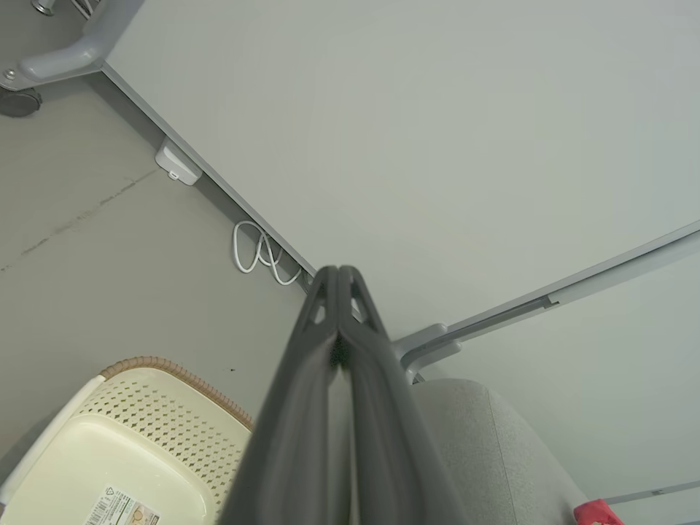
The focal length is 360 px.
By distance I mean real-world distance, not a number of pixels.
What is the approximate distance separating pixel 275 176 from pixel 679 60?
2.359ft

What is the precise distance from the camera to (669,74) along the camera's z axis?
1.789 feet

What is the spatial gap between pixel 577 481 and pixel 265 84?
5.398 ft

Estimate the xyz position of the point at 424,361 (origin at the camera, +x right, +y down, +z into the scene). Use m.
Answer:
(0.210, 0.277, 1.014)

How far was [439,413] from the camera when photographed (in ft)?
2.152

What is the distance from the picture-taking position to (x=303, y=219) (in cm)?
79.0

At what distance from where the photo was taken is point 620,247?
745mm

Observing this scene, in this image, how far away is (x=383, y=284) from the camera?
0.874 m

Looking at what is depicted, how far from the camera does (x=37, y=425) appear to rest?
399mm

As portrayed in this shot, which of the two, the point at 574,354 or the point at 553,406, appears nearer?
the point at 574,354

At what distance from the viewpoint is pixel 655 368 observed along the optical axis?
36.57 inches

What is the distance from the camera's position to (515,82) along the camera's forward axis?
22.97 inches

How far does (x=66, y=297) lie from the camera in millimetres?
485

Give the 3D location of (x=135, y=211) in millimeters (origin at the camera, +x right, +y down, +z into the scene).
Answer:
(-390, -94, 637)

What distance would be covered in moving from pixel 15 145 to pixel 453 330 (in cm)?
96.2

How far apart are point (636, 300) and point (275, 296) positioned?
32.73 inches

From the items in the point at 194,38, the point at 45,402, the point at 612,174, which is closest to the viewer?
the point at 45,402

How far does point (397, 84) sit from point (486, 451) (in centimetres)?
62.3

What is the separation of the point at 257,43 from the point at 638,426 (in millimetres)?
1450

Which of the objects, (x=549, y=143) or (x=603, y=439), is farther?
(x=603, y=439)

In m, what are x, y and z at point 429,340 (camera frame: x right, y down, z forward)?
(0.214, 0.211, 0.974)

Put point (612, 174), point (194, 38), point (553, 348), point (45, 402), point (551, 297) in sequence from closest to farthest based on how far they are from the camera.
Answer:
point (45, 402) < point (194, 38) < point (612, 174) < point (551, 297) < point (553, 348)
